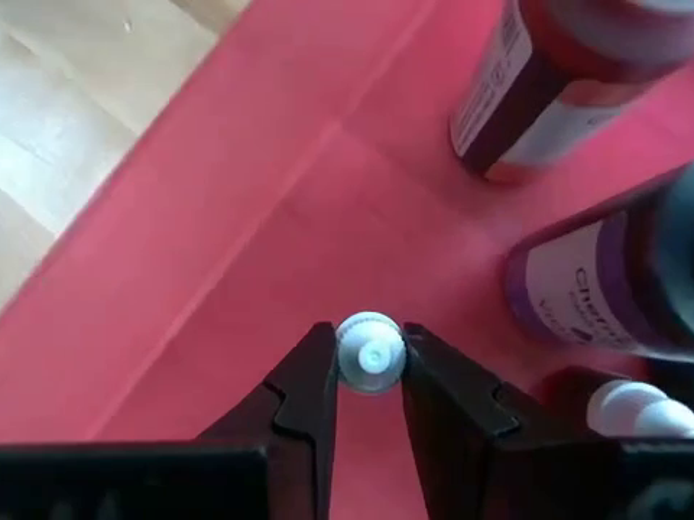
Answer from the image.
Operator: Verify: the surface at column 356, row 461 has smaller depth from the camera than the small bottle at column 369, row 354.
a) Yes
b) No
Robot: b)
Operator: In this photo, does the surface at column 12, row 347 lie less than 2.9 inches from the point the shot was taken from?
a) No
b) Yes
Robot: a)
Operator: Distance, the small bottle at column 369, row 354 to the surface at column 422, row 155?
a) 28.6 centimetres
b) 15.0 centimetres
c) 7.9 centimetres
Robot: c)
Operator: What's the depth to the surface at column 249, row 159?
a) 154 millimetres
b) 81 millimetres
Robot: a)
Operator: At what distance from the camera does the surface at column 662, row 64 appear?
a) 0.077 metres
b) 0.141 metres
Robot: a)
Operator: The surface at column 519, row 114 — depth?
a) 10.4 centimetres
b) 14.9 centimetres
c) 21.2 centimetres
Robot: a)
